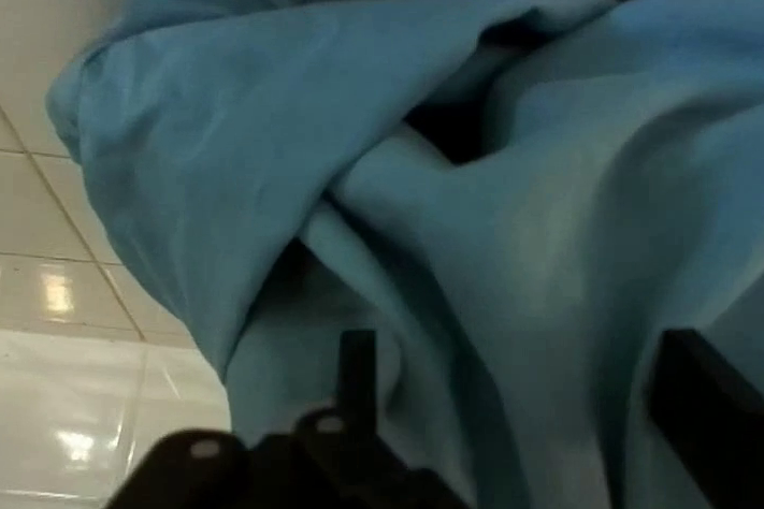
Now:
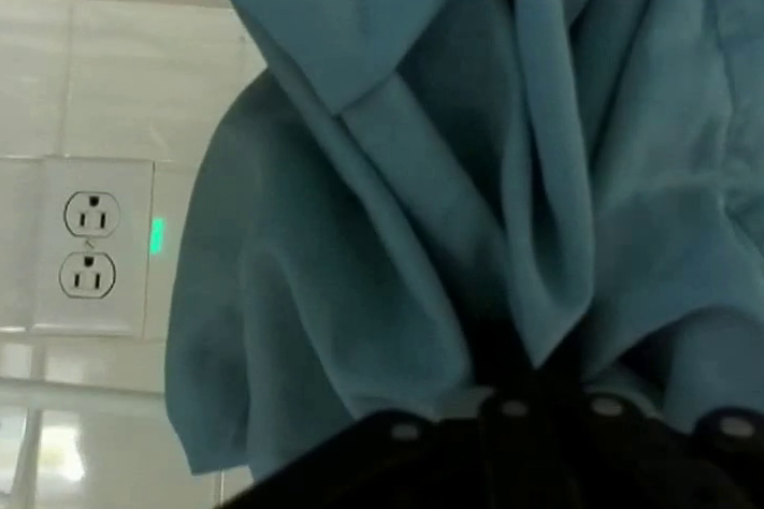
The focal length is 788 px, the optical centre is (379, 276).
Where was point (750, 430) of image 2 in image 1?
on the gripper
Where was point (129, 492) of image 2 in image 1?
out of view
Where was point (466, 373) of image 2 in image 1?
moved
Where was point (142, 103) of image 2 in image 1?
hidden
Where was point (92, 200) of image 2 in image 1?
out of view
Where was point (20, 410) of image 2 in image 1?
out of view
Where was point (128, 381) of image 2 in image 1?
out of view
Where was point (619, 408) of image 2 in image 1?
on the gripper
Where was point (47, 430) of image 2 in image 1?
out of view
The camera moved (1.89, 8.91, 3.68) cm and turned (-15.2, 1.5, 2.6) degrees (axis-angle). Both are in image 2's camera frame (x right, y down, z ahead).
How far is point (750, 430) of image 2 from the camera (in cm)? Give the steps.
In image 1: it moves with the camera, so can't triangulate
Depth ~ 11.8 cm
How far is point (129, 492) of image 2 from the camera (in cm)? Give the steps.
In image 1: out of view, so can't triangulate
Depth ~ 47.9 cm
